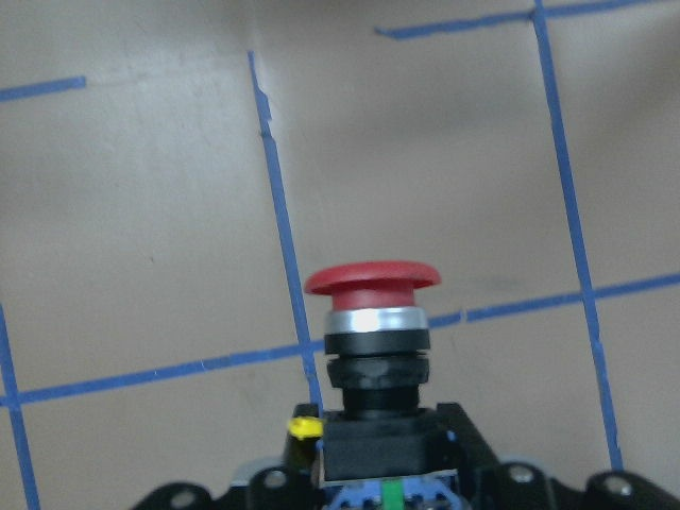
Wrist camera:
How far away from the viewer does the point at (421, 432) sit in centimeters? A rough figure will do. Say it as you would aloud. Thirteen centimetres.
For the log: distance between the point at (421, 432) and the point at (490, 94) in centimeters? A rough figure will do. Say it as you would aloud. Thirty-five centimetres.
How far is the point at (664, 184) from where the picture was taken in centimeters? A rough figure will do. Say it as you would aloud. Forty-two centimetres.
How far away does the point at (490, 94) sit from the point where this was shot in centimeters? A rough figure will do. Say it as you would aloud. Forty-one centimetres.
what's the real distance the point at (148, 264) to the point at (324, 35)
[centimeters] A rough figure will do. Say it as you would aloud. Twenty-four centimetres.
Please give distance of the point at (465, 357) from the point at (664, 184). [centimeters] A rough figure will do. Say it as you would aloud. Twenty-two centimetres.
